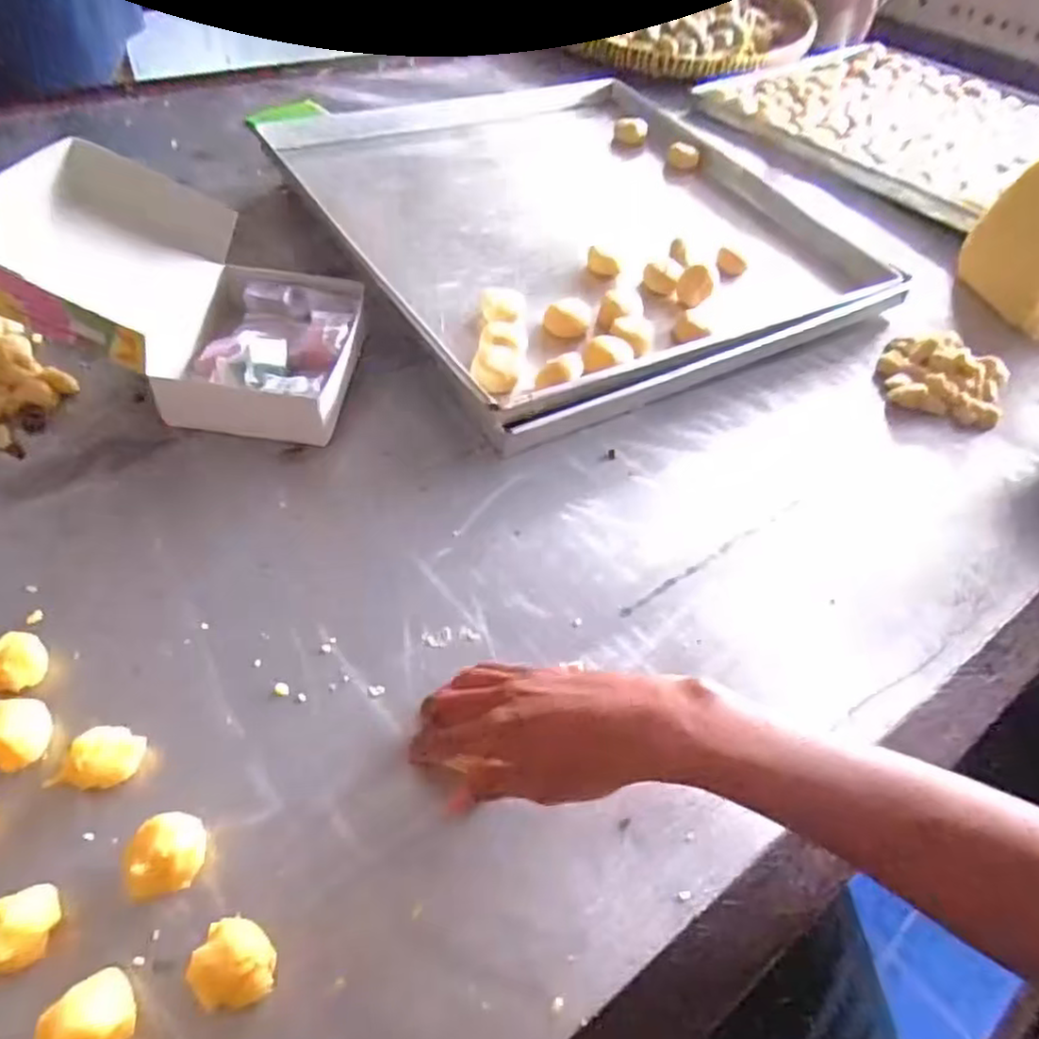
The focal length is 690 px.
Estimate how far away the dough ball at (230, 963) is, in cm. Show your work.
Endpoints: (230, 916), (230, 1010)
True size ≈ 4.1 cm
Apparent size = 1010 - 916 = 94 px
Depth = focal length * true size / apparent size = 690 * 4.1 / 94 = 30.1 cm
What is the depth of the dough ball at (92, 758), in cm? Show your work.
Endpoints: (48, 782), (147, 740)
True size ≈ 5.5 cm
Apparent size = sqrt((147 - 48)^2 + (782 - 740)^2) = 108 px
Depth = focal length * true size / apparent size = 690 * 5.5 / 108 = 35.1 cm
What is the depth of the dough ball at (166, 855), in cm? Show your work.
Endpoints: (165, 812), (165, 896)
True size ≈ 4.0 cm
Apparent size = 896 - 812 = 84 px
Depth = focal length * true size / apparent size = 690 * 4.0 / 84 = 32.9 cm
